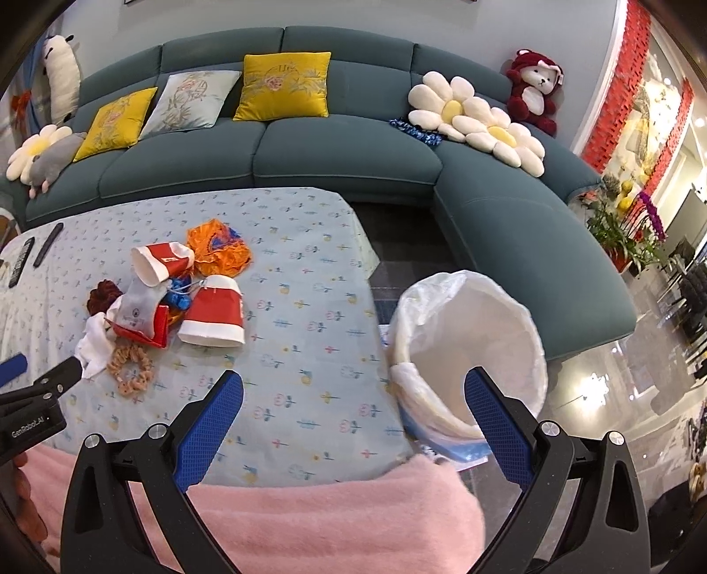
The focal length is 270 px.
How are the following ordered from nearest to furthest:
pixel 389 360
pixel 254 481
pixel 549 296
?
1. pixel 254 481
2. pixel 389 360
3. pixel 549 296

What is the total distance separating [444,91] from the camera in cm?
109.5

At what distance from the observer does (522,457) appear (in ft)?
0.200

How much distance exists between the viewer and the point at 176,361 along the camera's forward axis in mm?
289

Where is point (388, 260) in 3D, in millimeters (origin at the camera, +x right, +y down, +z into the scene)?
(133, -149, 1106)

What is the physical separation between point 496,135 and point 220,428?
1536 mm

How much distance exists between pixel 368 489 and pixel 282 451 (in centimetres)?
10.2

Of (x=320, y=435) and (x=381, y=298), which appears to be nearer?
(x=320, y=435)

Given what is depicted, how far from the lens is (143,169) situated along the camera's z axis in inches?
28.00

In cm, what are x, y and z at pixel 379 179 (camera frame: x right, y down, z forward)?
(8.6, -42.6, 92.3)

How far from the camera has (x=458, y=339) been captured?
0.504m

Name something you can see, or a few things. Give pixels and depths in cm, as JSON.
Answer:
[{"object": "orange wrapper", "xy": [219, 250], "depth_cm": 38.3}, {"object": "teal sofa", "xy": [345, 155], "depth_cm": 86.9}, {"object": "white-lined trash bin", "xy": [473, 349], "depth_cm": 48.9}]

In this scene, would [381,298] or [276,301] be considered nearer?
[276,301]

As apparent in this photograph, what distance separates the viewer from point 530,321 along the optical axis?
386mm

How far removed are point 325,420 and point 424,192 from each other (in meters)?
0.942

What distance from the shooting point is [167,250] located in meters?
0.344

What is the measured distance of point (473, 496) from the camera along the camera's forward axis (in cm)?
20.0

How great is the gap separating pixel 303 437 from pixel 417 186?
94.8cm
